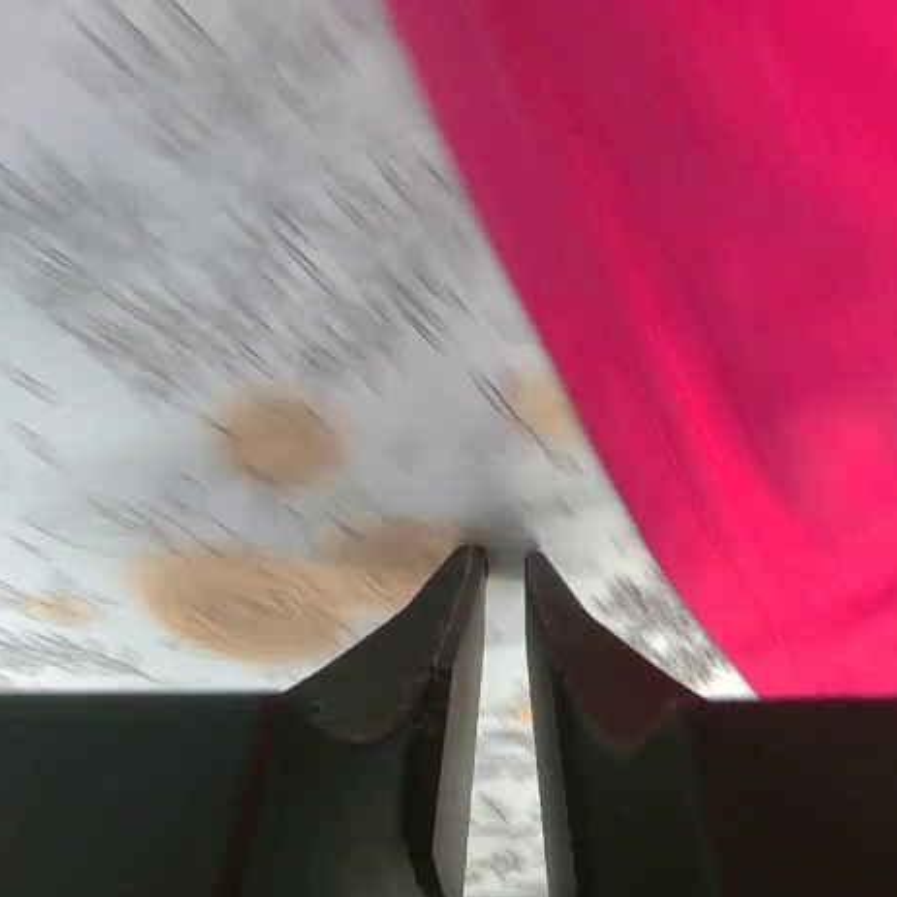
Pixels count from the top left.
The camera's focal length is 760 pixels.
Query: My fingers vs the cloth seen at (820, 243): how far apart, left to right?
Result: right by 4.1 cm
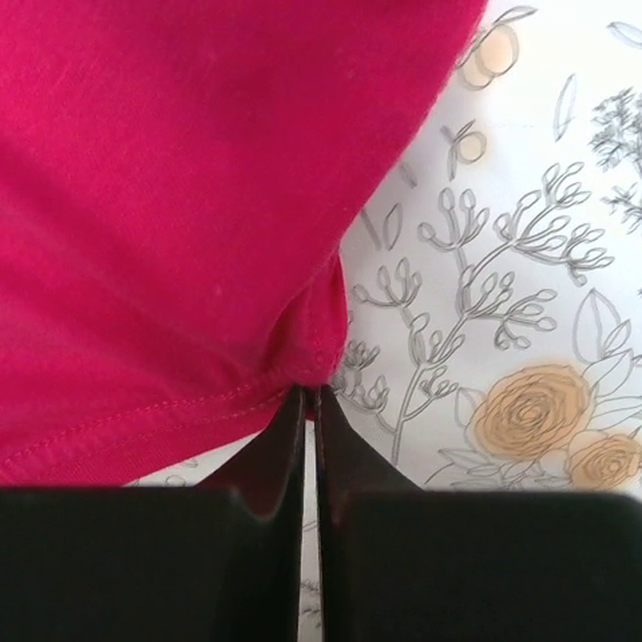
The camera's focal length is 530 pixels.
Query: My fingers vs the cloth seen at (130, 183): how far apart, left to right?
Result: left by 4.1 cm
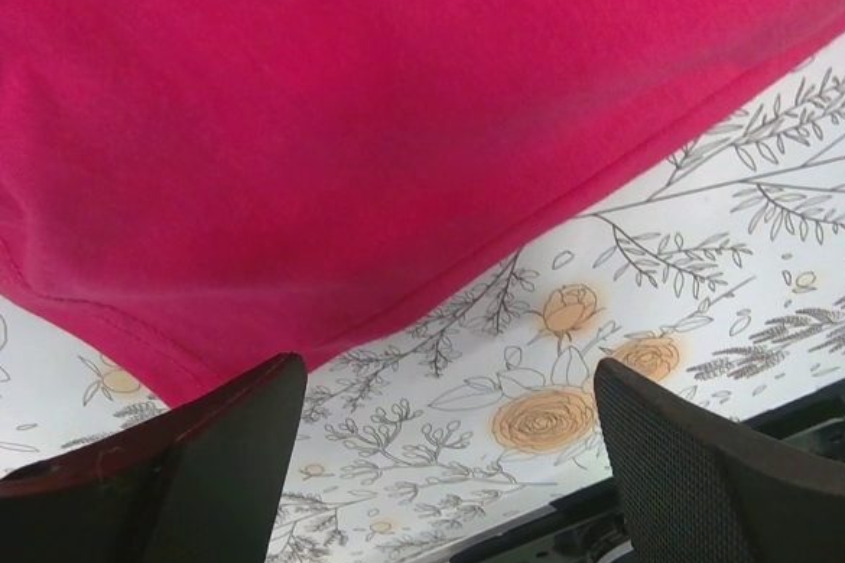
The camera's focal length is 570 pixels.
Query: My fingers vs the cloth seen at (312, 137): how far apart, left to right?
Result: left by 2.9 cm
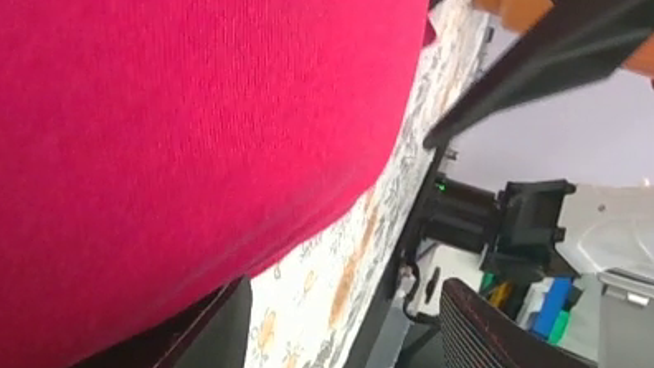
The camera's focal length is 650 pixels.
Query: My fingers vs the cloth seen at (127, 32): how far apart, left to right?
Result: left by 2.6 cm
